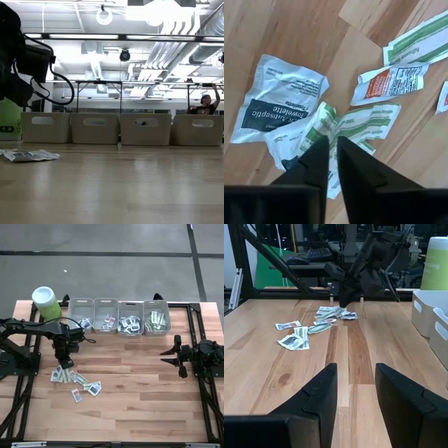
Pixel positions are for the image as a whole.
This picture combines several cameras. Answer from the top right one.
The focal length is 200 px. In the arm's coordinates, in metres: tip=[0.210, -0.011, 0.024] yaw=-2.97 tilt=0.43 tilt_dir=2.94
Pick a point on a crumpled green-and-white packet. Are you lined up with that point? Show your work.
Crumpled green-and-white packet: pixel (355, 124)
Where the gripper would land: (316, 126)
Offset right in the image ≈ 0.034 m
Offset up in the image ≈ -0.010 m
Image right, in the arm's axes = (cos(yaw), sin(yaw)) = (cos(-2.97), sin(-2.97)) = (-0.985, -0.171)
Image up, in the arm's axes = (-sin(yaw), cos(yaw)) = (0.171, -0.985)
Move = offset right × image right + offset up × image up = 0.034 × (-0.985, -0.171) + (-0.010) × (0.171, -0.985) = (-0.035, 0.004) m
Goal = tip + move = (0.210, -0.011) + (-0.035, 0.004) = (0.175, -0.007) m
Length of the move = √((-0.035)² + 0.004²) = 0.035 m
Lined up (within 0.02 m)? 0.035 ≥ 0.02, so no
